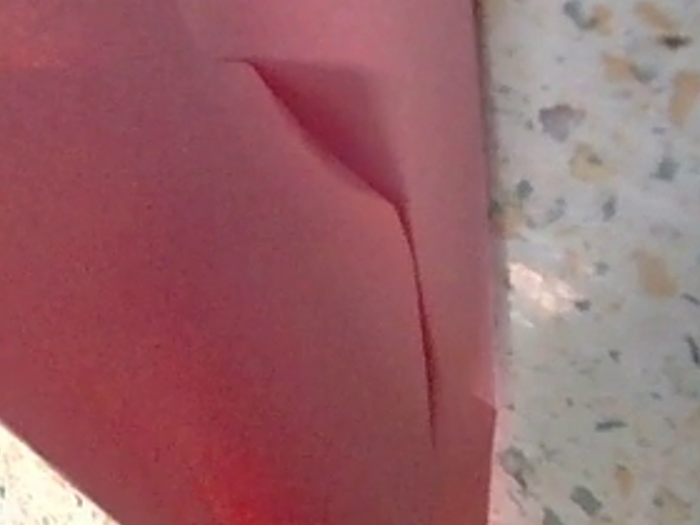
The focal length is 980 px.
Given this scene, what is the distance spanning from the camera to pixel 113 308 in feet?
0.258

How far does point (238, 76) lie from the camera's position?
0.236 feet

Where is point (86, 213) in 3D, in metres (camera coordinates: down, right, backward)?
(-0.004, -0.021, -0.076)

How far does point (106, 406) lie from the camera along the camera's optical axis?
82 mm

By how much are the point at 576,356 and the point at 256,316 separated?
0.024m

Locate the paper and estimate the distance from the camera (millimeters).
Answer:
(61, 88), 73 millimeters

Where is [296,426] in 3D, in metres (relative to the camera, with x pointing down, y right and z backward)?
(0.013, -0.005, -0.079)

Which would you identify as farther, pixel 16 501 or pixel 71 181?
pixel 16 501

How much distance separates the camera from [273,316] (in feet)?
0.251

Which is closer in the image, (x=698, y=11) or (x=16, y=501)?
(x=698, y=11)

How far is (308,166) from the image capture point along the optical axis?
0.237 feet

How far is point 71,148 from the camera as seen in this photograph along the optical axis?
0.075 m

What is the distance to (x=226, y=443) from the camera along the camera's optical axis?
0.268ft

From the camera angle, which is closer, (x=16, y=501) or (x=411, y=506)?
(x=411, y=506)

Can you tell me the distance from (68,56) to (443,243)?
0.032m

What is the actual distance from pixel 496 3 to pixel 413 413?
31mm

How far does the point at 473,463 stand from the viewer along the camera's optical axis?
8.0cm

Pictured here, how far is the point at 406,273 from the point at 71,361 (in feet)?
0.095
